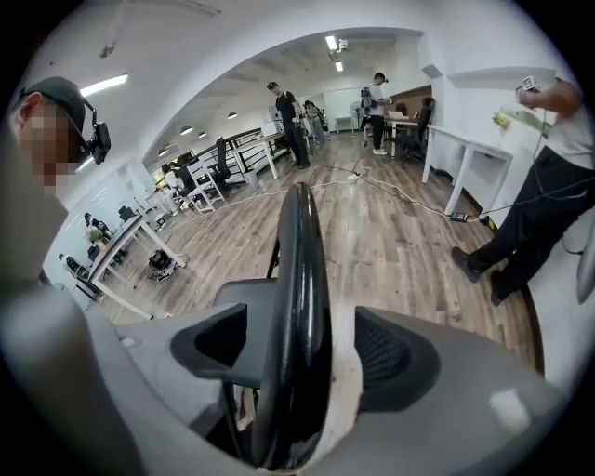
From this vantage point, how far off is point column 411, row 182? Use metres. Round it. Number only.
1.58
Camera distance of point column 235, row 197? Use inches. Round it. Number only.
98
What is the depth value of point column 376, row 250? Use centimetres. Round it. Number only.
101
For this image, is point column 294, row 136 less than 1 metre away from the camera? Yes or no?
No.
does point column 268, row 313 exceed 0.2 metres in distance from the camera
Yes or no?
Yes.
